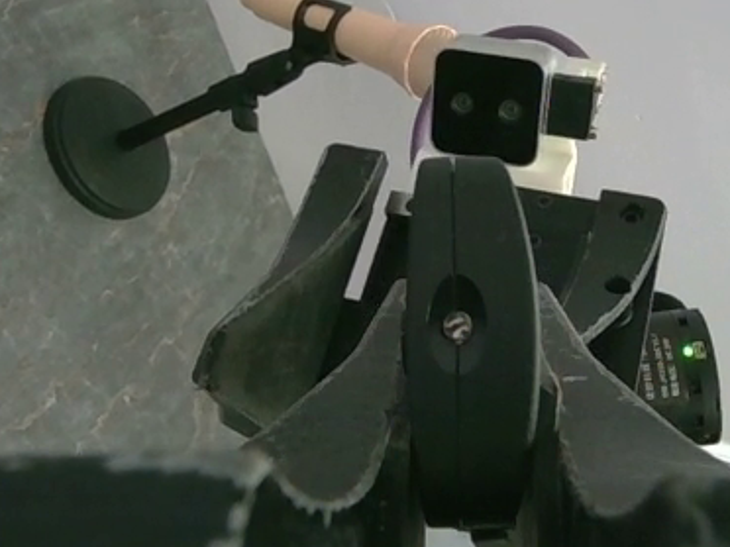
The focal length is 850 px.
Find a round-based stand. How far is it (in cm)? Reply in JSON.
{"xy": [116, 179], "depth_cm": 65.0}
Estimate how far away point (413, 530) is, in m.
0.10
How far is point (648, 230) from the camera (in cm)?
26.4
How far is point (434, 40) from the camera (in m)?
0.52
